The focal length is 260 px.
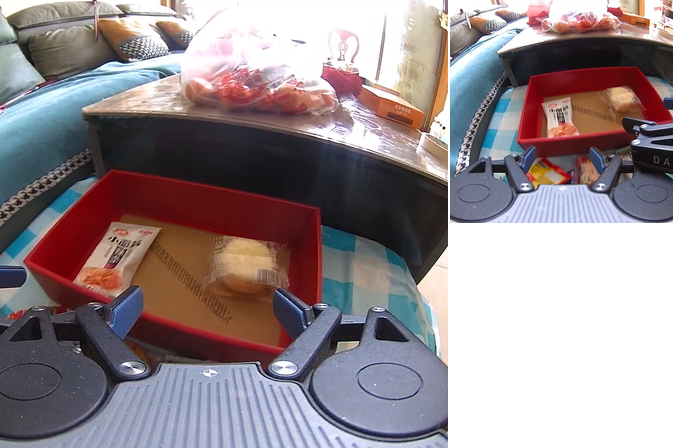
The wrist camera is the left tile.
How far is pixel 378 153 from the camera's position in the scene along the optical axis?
0.262 meters

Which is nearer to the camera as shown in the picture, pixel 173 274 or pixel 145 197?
pixel 173 274

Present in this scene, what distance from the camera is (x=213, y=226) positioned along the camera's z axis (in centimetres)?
34.0

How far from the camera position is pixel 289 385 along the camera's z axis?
4.9 centimetres

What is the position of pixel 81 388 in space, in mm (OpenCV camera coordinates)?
(-31, 36, 41)

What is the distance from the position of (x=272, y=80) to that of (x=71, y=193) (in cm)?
36.7

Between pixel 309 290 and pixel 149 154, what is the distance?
0.948 feet

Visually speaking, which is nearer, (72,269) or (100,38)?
(72,269)

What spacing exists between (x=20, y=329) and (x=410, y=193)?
1.290ft

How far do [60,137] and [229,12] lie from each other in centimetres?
33.7

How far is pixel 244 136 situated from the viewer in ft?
0.994

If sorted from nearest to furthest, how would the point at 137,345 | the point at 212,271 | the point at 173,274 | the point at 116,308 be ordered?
1. the point at 116,308
2. the point at 137,345
3. the point at 212,271
4. the point at 173,274

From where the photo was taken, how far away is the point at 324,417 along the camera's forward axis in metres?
0.039

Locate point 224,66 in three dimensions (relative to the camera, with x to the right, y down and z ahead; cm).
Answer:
(0.4, -21.0, 30.0)

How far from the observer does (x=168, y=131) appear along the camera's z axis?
0.328 metres

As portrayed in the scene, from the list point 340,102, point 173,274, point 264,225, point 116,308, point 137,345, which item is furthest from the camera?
point 340,102

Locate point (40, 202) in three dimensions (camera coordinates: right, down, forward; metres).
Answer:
(-0.298, -0.038, 0.345)

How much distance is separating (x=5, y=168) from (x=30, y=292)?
184 mm

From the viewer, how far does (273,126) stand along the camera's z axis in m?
0.285

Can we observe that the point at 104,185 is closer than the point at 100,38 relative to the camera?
Yes

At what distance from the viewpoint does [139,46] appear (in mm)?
1006

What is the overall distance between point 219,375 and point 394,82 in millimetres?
2755

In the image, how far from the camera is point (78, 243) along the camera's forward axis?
0.913 feet
